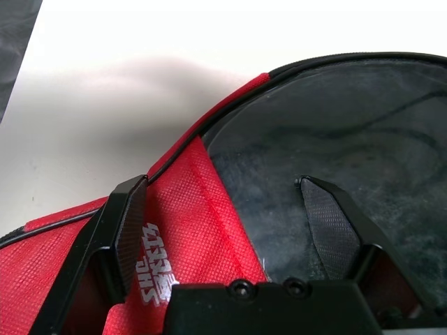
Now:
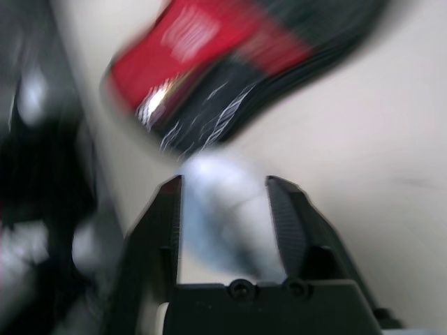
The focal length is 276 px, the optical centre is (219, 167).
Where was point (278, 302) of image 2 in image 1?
on the gripper
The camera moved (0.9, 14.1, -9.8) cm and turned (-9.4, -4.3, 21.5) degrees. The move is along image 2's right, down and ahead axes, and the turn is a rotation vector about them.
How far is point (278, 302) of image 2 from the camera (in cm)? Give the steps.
Same point in image 1: it moves with the camera, so can't triangulate
Depth by eye ~ 6.2 cm
